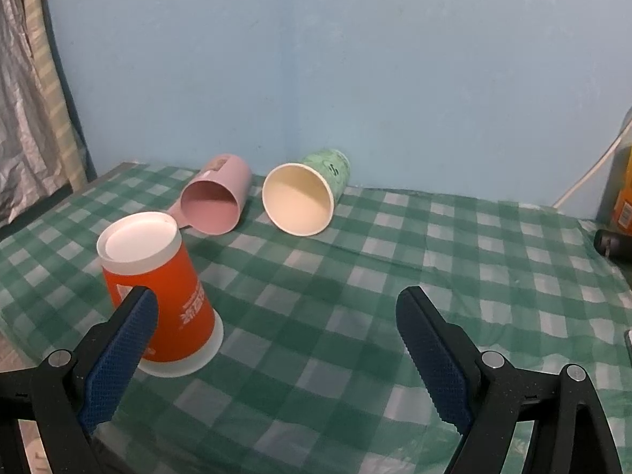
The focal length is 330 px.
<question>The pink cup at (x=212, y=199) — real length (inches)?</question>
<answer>4.3 in</answer>
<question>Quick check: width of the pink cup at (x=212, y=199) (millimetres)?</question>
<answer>74 mm</answer>
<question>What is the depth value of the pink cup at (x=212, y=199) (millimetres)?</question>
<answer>428 mm</answer>
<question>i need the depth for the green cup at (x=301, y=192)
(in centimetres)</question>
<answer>42.8 cm</answer>
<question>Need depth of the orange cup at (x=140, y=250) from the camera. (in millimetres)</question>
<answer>198 mm</answer>
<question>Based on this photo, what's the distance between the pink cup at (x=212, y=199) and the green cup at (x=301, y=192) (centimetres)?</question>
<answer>11.7 cm</answer>
